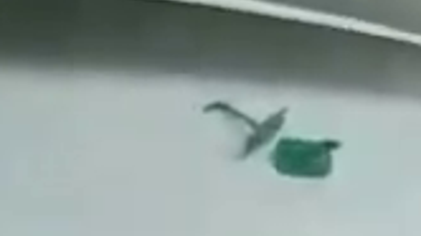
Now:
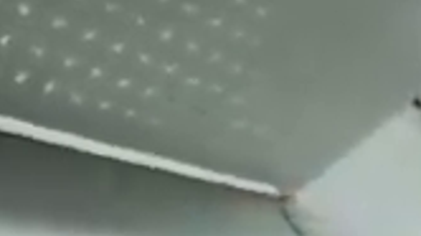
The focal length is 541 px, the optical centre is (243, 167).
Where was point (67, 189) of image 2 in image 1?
[265, 49]
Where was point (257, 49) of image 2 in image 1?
out of view
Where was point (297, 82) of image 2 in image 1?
out of view
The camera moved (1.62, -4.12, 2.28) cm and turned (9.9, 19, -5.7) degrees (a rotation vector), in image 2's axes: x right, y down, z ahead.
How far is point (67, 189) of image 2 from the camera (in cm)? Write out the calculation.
Same point in image 1: (265, 49)
Lens distortion: too large to triangulate
Depth by eye: about 39.2 cm
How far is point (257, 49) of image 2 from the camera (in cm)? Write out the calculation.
Same point in image 1: out of view, so can't triangulate
Depth by eye: about 42.3 cm
